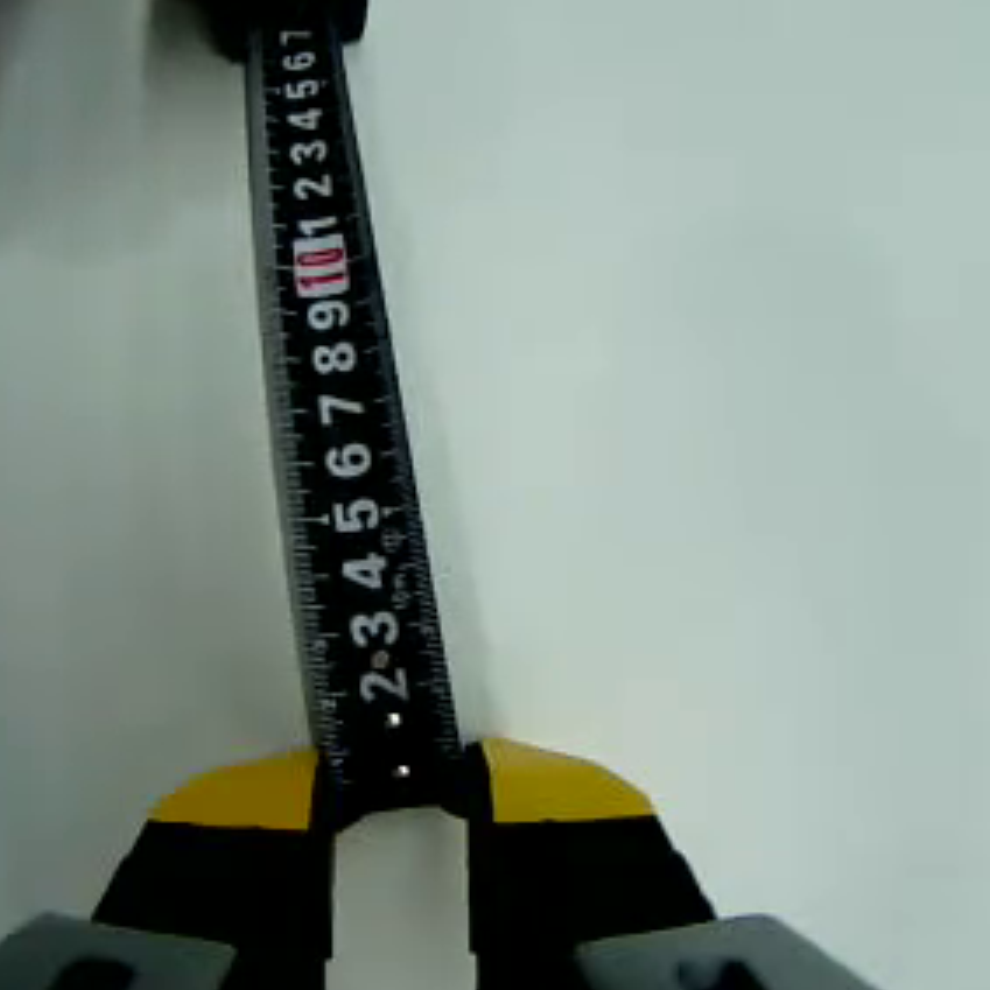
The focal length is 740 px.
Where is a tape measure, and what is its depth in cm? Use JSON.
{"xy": [365, 599], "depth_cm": 11.3}
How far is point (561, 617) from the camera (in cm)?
13.1
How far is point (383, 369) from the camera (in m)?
0.13
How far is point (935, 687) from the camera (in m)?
0.12
